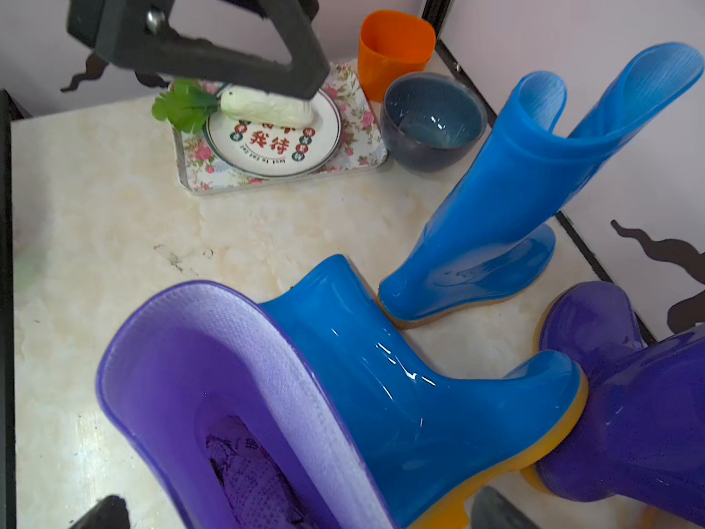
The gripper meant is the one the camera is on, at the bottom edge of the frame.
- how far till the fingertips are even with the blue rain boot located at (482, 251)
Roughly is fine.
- 0.20 m
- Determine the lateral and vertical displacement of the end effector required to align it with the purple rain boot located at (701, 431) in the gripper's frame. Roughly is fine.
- 0.26 m right, 0.08 m down
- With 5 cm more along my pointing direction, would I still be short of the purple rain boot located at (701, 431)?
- Yes
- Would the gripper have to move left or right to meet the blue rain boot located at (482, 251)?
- Right
